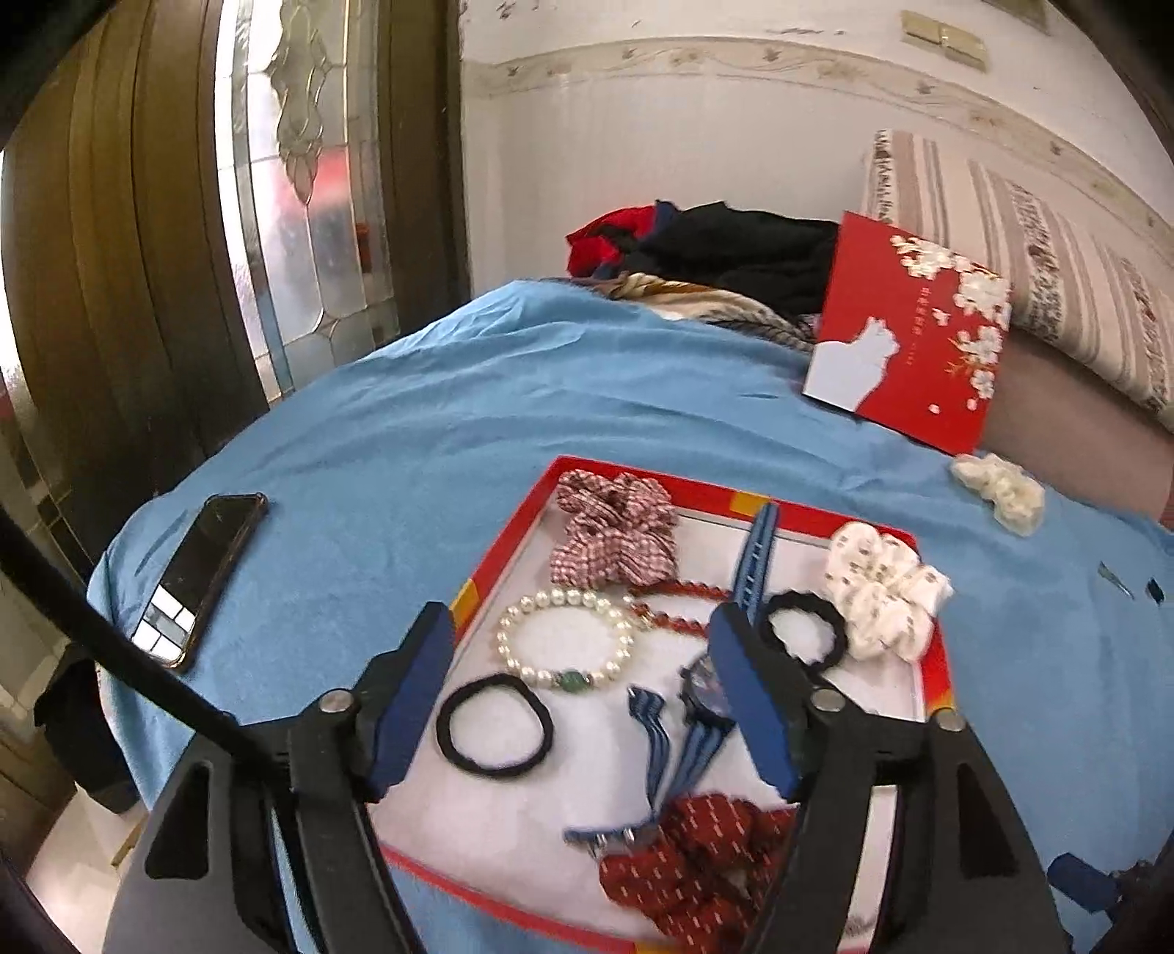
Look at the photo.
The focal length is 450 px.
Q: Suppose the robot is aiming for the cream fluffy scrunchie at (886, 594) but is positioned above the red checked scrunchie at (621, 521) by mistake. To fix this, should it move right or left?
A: right
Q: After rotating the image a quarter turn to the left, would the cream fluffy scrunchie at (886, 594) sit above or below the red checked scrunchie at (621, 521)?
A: above
